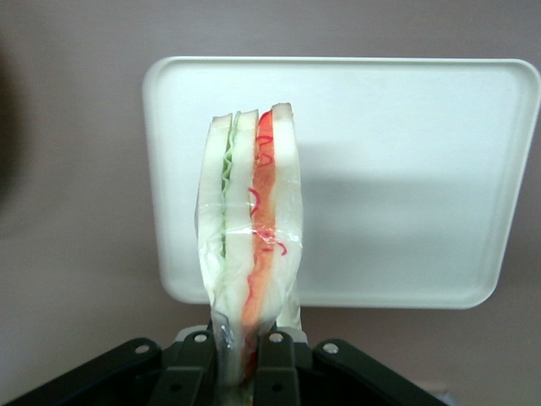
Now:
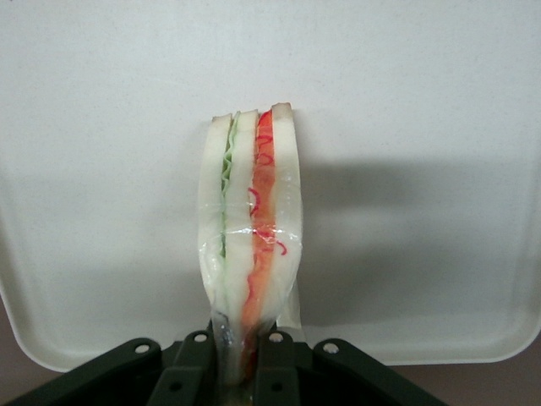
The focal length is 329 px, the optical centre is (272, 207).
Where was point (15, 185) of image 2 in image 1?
[180, 178]
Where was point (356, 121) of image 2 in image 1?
[395, 154]
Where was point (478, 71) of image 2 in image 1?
[467, 131]
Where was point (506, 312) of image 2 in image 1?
[476, 277]
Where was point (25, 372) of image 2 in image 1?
[159, 301]
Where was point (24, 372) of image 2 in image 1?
[159, 301]
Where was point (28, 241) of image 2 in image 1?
[180, 214]
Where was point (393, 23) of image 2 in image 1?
[421, 101]
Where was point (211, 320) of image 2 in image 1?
on the gripper
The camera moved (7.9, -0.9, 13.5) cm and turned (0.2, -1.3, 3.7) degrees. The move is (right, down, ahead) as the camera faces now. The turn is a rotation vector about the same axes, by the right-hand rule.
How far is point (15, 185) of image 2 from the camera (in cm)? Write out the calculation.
In image 1: (180, 178)
Lens distortion: small
Without the rotation = (180, 178) rotated by (-0.2, 1.3, -3.7) degrees = (186, 185)
Disparity in x = 186 - 15 = 171 px
Pixels from centre = 186 - 272 = -86 px
Depth = (focal length * move right - pixels from centre * move ahead) / disparity = (329 * 7.9 - (-86) * 13.5) / 171 = (2599.1 - (-1161)) / 171 = 3760.1 / 171 = 22.0 cm
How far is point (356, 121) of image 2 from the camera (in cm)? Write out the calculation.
In image 1: (395, 154)
Lens distortion: small
Without the rotation = (395, 154) rotated by (-0.2, 1.3, -3.7) degrees = (400, 147)
Disparity in x = 400 - 356 = 44 px
Pixels from centre = 400 - 272 = 128 px
Depth = (focal length * move right - pixels from centre * move ahead) / disparity = (329 * 7.9 - 128 * 13.5) / 44 = (2599.1 - 1728) / 44 = 871.1 / 44 = 19.8 cm
